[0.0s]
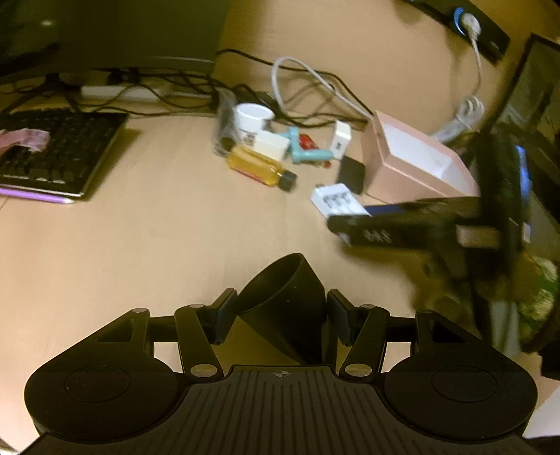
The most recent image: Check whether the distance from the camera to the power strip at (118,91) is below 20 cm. No
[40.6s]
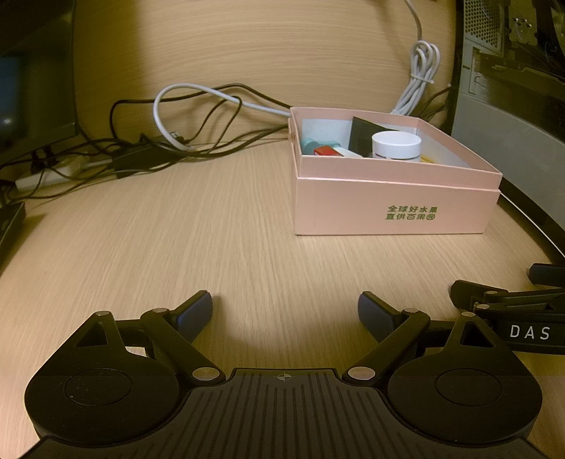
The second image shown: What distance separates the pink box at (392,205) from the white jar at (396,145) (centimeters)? 7.7 cm
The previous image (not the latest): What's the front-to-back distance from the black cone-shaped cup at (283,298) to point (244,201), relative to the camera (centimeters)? 15.4 cm
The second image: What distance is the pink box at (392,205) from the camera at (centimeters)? 20.0 cm
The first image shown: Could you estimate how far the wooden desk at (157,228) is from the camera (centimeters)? 22.1 cm
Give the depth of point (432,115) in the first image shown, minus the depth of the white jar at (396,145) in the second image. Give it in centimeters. 23.0 cm
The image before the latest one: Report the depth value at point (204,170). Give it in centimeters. 29.2 cm
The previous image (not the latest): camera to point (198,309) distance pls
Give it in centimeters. 10.0 cm
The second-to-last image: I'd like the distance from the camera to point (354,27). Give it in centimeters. 35.0 cm
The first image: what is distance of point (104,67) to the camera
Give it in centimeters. 25.5 cm
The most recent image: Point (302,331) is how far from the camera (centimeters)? 14.7 cm
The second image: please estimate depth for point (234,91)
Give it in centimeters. 36.6 cm
